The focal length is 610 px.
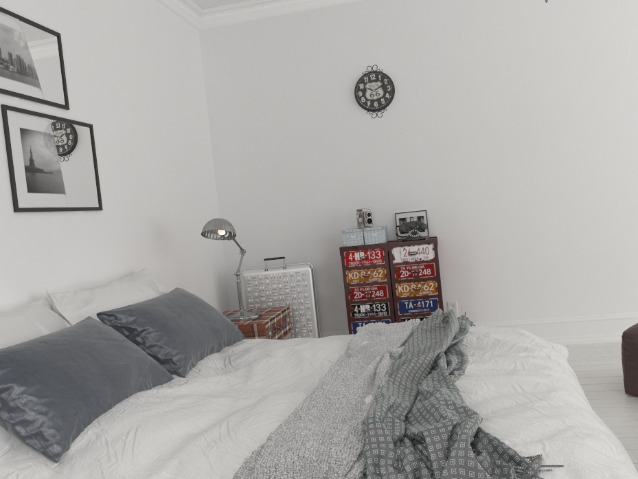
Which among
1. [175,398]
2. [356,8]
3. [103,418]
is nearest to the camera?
[103,418]

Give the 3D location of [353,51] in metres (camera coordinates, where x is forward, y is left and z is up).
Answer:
(4.97, -0.28, 1.53)

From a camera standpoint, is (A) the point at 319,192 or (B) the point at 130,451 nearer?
(B) the point at 130,451

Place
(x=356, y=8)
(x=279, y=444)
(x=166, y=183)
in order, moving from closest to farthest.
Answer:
(x=279, y=444) < (x=166, y=183) < (x=356, y=8)

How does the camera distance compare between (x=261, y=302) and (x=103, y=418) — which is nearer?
(x=103, y=418)

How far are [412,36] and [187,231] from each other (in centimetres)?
236

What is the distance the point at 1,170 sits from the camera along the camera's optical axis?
8.79 ft

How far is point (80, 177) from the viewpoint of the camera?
326cm

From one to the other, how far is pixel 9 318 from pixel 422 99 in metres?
3.56

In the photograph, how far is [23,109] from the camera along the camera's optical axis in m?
2.85

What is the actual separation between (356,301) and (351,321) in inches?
6.6

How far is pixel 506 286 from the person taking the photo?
15.9 feet

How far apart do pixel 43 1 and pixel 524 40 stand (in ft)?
11.2

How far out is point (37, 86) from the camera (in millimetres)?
2974

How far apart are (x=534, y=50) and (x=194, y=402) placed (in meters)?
3.83

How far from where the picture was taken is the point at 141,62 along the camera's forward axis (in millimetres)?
4103

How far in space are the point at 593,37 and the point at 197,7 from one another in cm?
312

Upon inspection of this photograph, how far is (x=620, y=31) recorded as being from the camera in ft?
15.0

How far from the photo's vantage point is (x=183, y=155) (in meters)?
4.65

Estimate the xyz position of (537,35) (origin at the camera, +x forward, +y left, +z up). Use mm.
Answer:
(4690, -1673, 1563)

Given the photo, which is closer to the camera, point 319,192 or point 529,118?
point 529,118

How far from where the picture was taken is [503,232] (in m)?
4.82

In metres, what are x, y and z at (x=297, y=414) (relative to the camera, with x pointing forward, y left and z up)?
(1.98, 0.07, -0.57)
